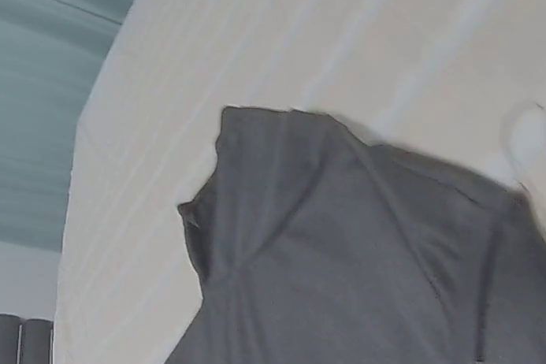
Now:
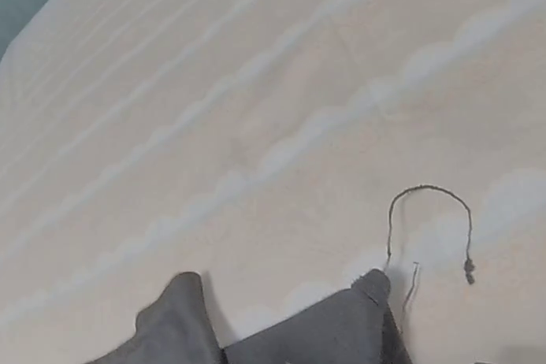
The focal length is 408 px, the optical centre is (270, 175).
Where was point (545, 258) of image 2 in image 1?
out of view
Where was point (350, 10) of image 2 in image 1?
out of view
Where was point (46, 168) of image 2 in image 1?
[170, 206]
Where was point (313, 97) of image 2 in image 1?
[392, 66]
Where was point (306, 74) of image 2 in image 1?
[379, 51]
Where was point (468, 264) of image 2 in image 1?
out of view
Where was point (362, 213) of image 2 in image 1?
[462, 138]
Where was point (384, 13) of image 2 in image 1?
out of view
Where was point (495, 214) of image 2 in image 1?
out of view
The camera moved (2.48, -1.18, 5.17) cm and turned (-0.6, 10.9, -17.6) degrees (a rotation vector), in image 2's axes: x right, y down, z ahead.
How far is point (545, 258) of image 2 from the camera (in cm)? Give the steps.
Same point in image 1: out of view, so can't triangulate
Estimated depth: about 11.3 cm
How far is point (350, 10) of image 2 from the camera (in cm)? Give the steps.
Same point in image 1: out of view, so can't triangulate
Estimated depth: about 22.2 cm
